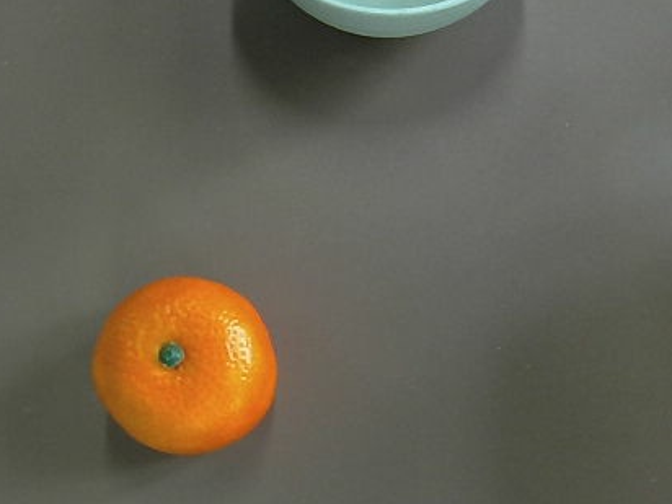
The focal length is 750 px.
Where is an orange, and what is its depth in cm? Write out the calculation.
Pixel: (185, 364)
Opposite edges: (144, 286), (224, 446)
Apparent size = sqrt((224 - 144)^2 + (446 - 286)^2) = 179 px
Real size: about 6.9 cm
Depth = focal length * real size / apparent size = 750 * 6.9 / 179 = 28.9 cm
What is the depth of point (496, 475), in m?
0.315
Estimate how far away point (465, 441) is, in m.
0.319
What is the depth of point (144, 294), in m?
0.293
